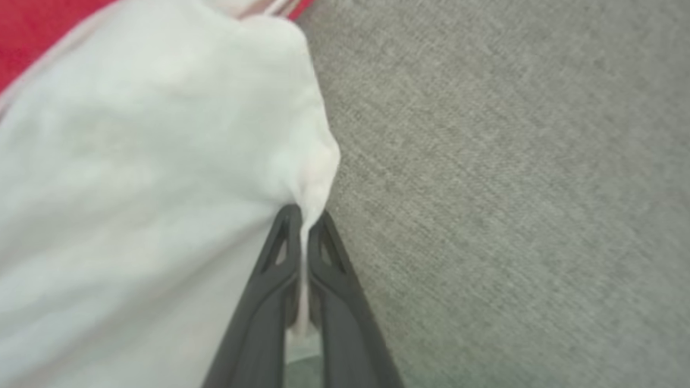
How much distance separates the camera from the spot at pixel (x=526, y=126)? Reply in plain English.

About 11.4 cm.

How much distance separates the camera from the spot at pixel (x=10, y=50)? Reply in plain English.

About 8.5 cm.

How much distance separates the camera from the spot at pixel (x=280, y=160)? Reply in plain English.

About 9.4 cm.

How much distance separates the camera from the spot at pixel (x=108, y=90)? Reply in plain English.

About 8.2 cm.

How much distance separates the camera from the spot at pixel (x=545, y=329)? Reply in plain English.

About 11.4 cm.

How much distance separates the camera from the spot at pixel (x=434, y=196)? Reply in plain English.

About 10.9 cm.

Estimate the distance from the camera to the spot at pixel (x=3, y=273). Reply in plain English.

8.1 cm or so.

